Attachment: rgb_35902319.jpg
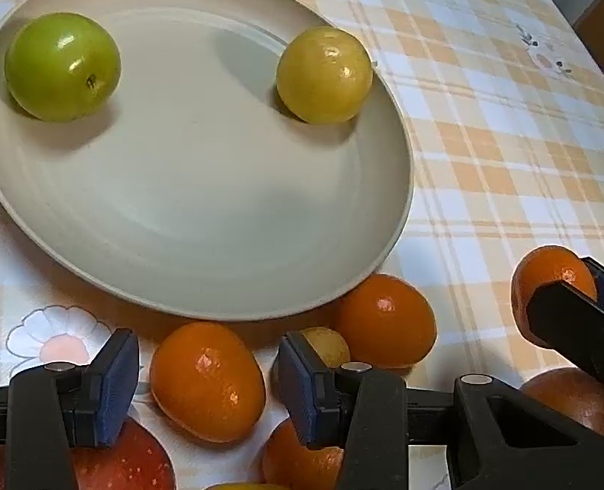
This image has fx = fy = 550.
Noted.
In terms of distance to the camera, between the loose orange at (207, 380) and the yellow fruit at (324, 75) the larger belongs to the yellow fruit.
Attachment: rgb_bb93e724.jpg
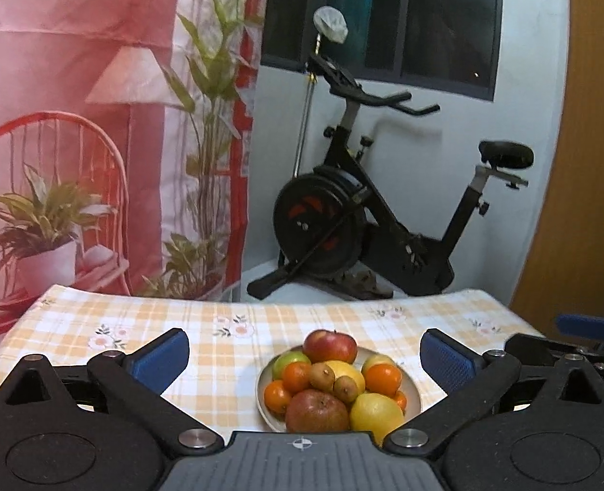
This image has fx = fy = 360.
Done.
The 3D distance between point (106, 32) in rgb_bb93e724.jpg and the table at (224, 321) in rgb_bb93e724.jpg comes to 58 cm.
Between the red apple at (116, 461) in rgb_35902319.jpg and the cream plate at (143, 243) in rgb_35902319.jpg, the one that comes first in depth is the red apple.
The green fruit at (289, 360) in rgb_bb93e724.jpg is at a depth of 41 cm.
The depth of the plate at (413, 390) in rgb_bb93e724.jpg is 40 cm.
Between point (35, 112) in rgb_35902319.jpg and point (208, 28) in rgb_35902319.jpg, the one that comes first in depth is point (35, 112) in rgb_35902319.jpg.
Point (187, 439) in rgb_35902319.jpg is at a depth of 18 cm.
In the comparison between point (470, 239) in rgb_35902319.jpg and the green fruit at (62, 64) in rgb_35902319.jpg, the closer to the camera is the green fruit at (62, 64) in rgb_35902319.jpg.
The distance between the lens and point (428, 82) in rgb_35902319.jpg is 34 cm.
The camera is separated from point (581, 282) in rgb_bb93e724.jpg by 75 cm.
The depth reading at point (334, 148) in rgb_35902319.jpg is 27 cm.
